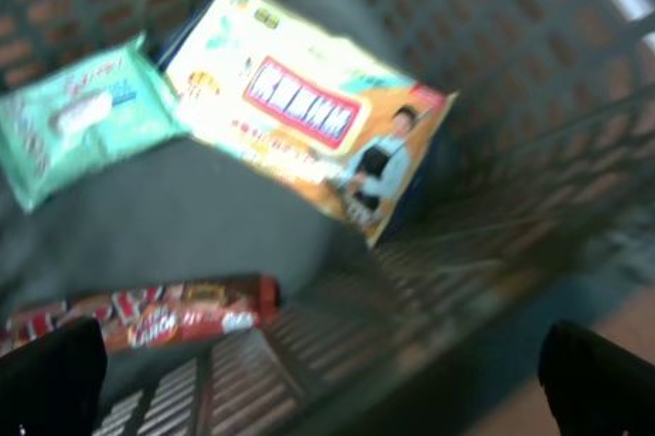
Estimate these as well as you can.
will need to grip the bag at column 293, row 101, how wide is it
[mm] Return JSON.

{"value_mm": 123}

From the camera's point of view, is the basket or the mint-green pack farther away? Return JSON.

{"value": "mint-green pack"}

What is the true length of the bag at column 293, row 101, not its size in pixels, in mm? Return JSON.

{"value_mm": 201}

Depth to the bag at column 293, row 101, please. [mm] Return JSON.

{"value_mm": 349}

